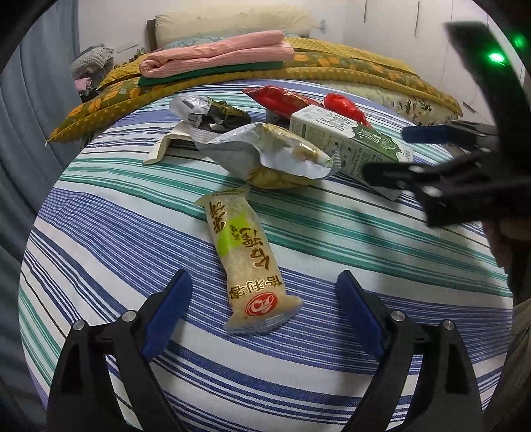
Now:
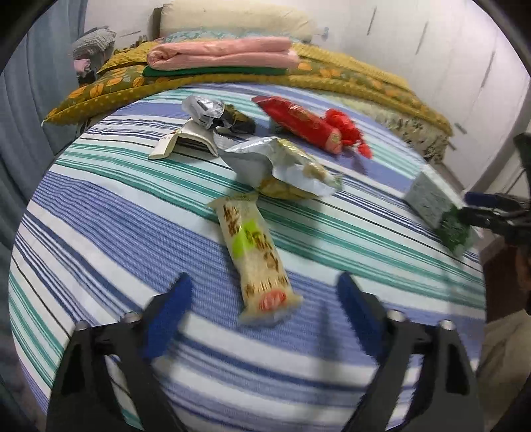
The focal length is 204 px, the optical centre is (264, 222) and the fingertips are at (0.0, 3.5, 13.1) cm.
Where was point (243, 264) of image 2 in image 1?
[228, 263]
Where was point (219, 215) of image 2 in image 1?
[207, 212]
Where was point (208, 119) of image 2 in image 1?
[197, 117]
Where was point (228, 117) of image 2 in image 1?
[218, 113]
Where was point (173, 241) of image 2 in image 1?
[164, 244]
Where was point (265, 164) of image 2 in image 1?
[252, 153]
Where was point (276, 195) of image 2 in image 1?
[269, 185]
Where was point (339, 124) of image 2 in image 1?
[338, 107]
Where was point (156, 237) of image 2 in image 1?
[147, 241]
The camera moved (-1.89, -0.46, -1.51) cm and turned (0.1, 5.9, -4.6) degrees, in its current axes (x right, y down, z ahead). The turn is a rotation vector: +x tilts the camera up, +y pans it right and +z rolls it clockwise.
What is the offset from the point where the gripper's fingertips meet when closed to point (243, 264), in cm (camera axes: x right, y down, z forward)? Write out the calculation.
Match in image 1: (228, 263)
Lens distortion: small
Without the rotation = (228, 263) rotated by (-0.1, -5.9, 4.6) degrees = (203, 260)
Shift in x = 203 - 243 = -40 px
Pixels from centre = 203 - 264 = -61 px
Depth = (focal length × move right - pixels from centre × move ahead) / shift = (204 × (-1.89) - (-61) × (-1.51)) / (-40) = (-385.56 - 92.11) / (-40) = -477.67 / (-40) = 11.9 cm
Right of the camera = (x - centre x) × depth / focal length = (243 - 264) × 11.9 / 204 = -1.2 cm
Down from the camera = (y - centre y) × depth / focal length = (264 - 222) × 11.9 / 204 = 2.5 cm
Offset = (right, down, depth) - fingertips = (-1.2, 2.5, 11.9) - (0.0, 3.5, 13.1) = (-1.2, -1.0, -1.2) cm
If I closed now, would that point be between the fingertips? maybe
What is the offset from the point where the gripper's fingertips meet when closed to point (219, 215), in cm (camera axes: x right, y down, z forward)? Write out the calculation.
Match in image 1: (207, 212)
Lens distortion: small
Without the rotation = (207, 212) rotated by (-0.1, -5.9, 4.6) degrees = (185, 206)
Shift in x = 185 - 219 = -34 px
Pixels from centre = 185 - 264 = -79 px
Depth = (focal length × move right - pixels from centre × move ahead) / shift = (204 × (-1.89) - (-79) × (-1.51)) / (-34) = (-385.56 - 119.29) / (-34) = -504.85 / (-34) = 14.8 cm
Right of the camera = (x - centre x) × depth / focal length = (219 - 264) × 14.8 / 204 = -3.3 cm
Down from the camera = (y - centre y) × depth / focal length = (215 - 222) × 14.8 / 204 = -0.5 cm
Offset = (right, down, depth) - fingertips = (-3.3, -0.5, 14.8) - (0.0, 3.5, 13.1) = (-3.3, -4.0, 1.7) cm
If I closed now, would that point be between the fingertips? no
